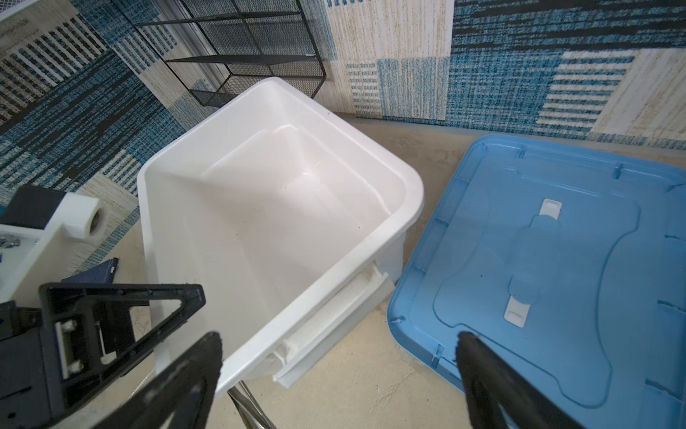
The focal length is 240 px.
After a horizontal flip of this frame, like a selfie preview, where would the blue lid located at 553,240 appear: right or left?
left
A hand reaching in from which edge of the photo is less likely to knock the blue lid located at 553,240, right or left?
left
